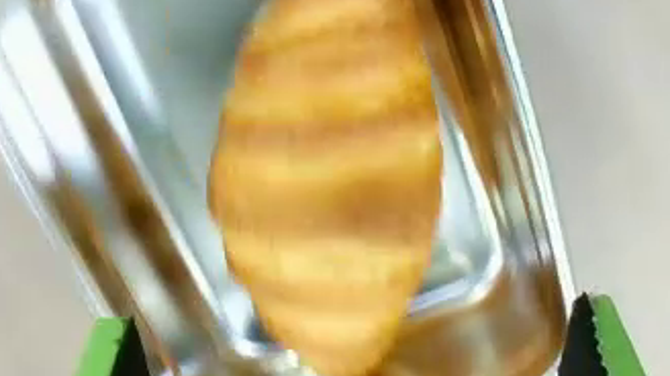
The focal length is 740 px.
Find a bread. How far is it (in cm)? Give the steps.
Pixel: (325, 154)
Edge pixels: (215, 145), (439, 190)
Apparent size = √((439 - 215)² + (190 - 145)²) = 228 px
True size ≈ 6.4 cm
Distance = focal length × true size / apparent size = 740 × 6.4 / 228 = 20.8 cm
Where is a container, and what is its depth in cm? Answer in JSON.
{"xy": [158, 9], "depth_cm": 22.0}
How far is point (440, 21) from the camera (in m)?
0.218
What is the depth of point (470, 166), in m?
0.237
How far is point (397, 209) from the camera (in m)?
0.200
